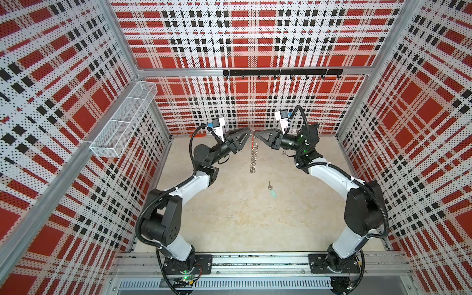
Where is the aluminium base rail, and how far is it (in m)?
(232, 273), 0.736 m
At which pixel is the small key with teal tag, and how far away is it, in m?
(270, 187), 0.996 m
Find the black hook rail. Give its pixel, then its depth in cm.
(243, 72), 90.6 cm
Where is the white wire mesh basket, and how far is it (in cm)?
(111, 141), 69.7 cm
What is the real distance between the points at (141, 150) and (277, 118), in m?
0.77
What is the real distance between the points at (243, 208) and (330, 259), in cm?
42.1
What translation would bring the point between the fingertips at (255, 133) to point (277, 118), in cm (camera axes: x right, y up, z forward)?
8.1, 5.1, -3.8
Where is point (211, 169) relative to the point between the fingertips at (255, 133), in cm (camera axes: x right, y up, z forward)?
-17.1, -14.0, -2.4
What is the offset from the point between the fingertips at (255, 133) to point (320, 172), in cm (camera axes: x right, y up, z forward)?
21.3, -14.5, -10.7
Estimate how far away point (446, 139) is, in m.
0.60
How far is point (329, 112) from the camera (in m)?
1.16
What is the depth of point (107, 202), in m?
0.74
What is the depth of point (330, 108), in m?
1.14
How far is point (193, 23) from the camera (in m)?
0.77
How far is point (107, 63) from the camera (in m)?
0.75
